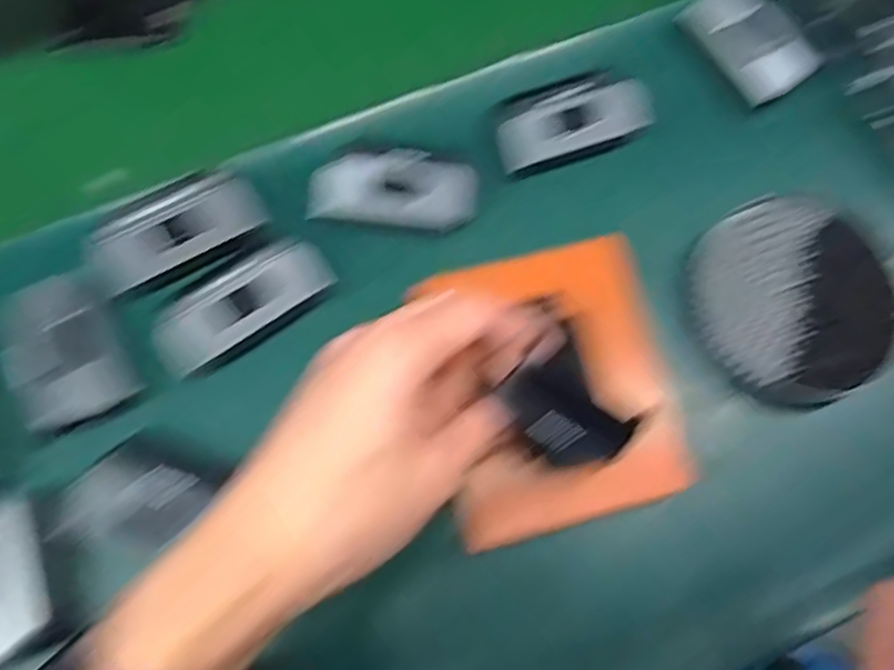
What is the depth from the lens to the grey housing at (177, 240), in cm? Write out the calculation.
Edges: (92, 268), (253, 187)
Actual size parallel to the image plane ≈ 9.6 cm
Size in the image = sqrt((253 - 92)^2 + (268 - 187)^2) = 180 px
Focal length ≈ 710 px
Distance = focal length * actual size / size in the image = 710 * 9.6 / 180 = 37.9 cm
